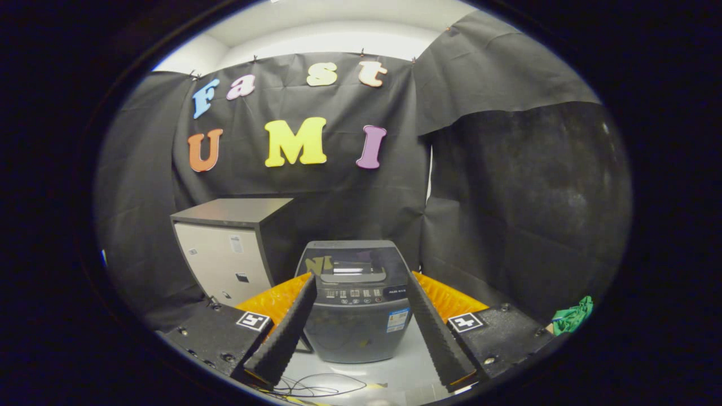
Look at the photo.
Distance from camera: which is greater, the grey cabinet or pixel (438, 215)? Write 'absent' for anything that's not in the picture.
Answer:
pixel (438, 215)
